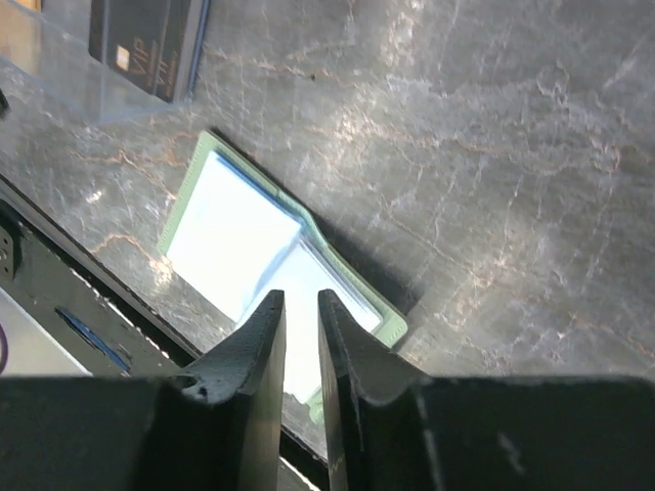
lens-to-surface at (116, 255) distance (cm):
34.6
the surface at (285, 60) camera distance (cm):
21.5
camera range to the surface at (71, 77) (cm):
29.0
the surface at (629, 30) to the surface at (267, 371) straight line (cm):
16.5
